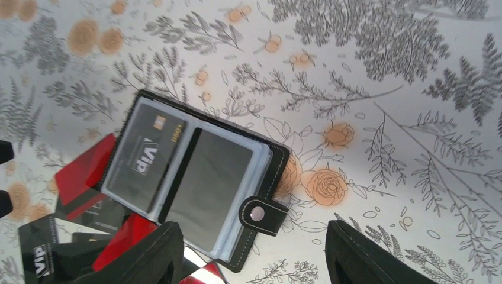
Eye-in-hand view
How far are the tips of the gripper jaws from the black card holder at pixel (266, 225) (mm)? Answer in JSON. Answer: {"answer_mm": 78}
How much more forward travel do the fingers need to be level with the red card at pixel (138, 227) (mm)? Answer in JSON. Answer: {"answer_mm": 99}
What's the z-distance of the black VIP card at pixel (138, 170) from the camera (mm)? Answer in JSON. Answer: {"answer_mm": 224}
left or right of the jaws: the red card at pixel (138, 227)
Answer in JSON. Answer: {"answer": "left"}
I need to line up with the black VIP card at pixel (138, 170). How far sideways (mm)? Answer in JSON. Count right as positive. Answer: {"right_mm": -105}
